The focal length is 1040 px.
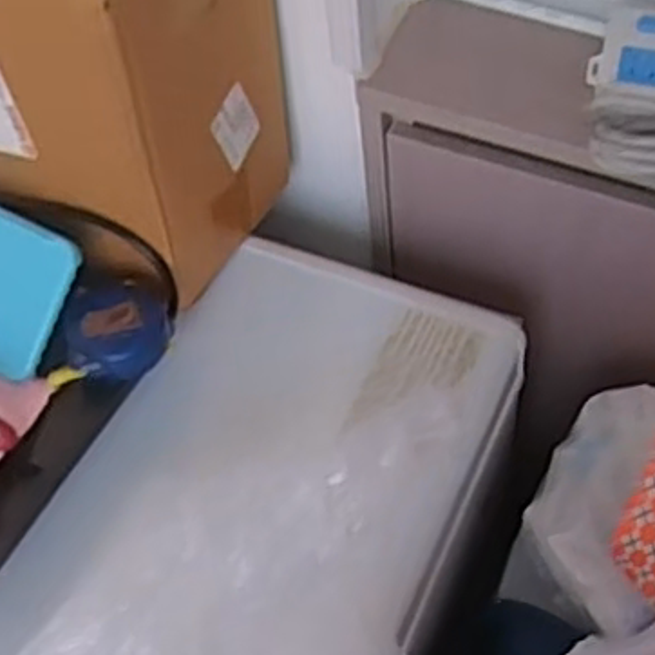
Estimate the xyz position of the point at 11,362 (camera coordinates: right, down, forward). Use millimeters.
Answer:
(-204, 26, 719)

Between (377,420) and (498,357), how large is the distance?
0.157m

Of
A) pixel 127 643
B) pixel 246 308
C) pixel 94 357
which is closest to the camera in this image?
pixel 127 643

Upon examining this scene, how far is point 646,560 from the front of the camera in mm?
680

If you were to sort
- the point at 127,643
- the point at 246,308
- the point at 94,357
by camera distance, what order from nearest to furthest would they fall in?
the point at 127,643
the point at 94,357
the point at 246,308

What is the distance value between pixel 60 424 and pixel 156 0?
27.2 cm

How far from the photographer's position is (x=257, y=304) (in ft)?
2.658

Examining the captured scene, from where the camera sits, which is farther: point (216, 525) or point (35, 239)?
point (35, 239)

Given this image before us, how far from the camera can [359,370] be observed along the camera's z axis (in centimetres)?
77.5

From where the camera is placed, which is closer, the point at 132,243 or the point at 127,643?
the point at 127,643

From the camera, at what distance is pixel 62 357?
0.719 m

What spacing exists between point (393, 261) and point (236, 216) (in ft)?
0.589

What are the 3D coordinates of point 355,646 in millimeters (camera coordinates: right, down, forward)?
(16, 189, 602)

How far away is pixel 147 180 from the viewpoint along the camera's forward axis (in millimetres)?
717

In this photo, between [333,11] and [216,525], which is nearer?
[216,525]

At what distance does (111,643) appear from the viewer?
606 millimetres

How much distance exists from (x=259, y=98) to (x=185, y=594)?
0.373 m

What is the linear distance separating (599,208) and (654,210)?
43mm

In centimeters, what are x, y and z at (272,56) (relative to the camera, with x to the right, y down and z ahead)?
(-3.7, -19.5, 80.1)

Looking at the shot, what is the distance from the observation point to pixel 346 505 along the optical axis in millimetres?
639

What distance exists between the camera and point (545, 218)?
2.672 ft

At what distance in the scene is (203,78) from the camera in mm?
726

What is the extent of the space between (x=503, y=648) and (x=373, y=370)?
0.228m
